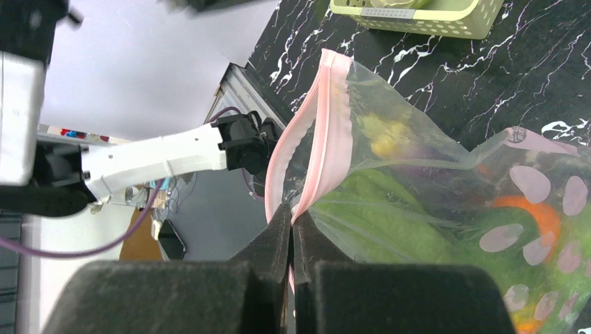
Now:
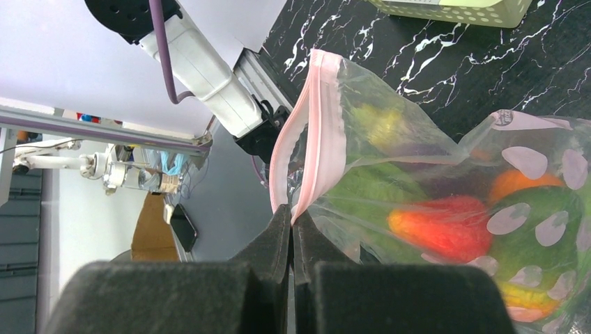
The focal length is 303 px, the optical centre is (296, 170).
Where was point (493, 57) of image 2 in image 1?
[466, 65]
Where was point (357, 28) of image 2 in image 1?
[338, 41]
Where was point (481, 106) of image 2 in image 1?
[457, 111]
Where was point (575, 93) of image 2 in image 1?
[540, 96]
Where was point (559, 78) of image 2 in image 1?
[525, 83]
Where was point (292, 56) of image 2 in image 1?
[277, 69]
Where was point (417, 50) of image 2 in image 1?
[395, 60]
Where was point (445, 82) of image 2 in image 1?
[423, 89]
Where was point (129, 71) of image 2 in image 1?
[116, 86]
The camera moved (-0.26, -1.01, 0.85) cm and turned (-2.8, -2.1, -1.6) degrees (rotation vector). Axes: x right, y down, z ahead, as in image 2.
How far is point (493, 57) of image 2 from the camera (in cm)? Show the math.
Match in image 1: (466, 65)
Lens distortion: small
Corrected for the turn = (466, 65) rotated by (2.8, 2.1, 1.6) degrees = (487, 51)
Parallax in x = 487 - 493 = -6 px, too small to triangulate
Depth ≈ 35.6 cm
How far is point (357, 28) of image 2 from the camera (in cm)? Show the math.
Match in image 1: (338, 41)
Lens distortion: small
Corrected for the turn = (338, 41) rotated by (2.8, 2.1, 1.6) degrees = (354, 24)
Parallax in y = 24 - 28 = -4 px, too small to triangulate
Depth ≈ 50.8 cm
